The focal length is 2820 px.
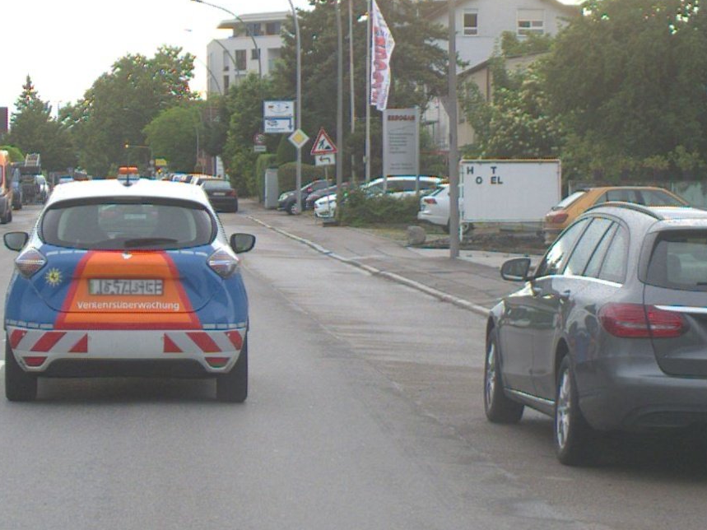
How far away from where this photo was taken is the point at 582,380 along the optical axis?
15897 millimetres

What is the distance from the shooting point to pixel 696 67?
223 ft

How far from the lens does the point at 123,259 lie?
18702 millimetres

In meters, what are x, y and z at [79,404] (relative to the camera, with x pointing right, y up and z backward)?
(-1.86, -0.94, -19.07)

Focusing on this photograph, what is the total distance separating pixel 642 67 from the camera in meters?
66.8

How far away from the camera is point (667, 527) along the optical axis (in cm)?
1297

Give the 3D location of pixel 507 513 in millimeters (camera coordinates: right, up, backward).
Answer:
(714, -1154, -13237)

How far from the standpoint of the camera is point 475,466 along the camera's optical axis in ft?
50.5

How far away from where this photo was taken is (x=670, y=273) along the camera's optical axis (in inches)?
594

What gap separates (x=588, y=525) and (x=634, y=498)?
4.71 ft

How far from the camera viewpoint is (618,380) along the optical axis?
48.9 feet

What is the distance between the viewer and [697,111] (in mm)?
66205

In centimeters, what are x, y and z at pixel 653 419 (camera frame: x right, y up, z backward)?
(157, -80, -1491)
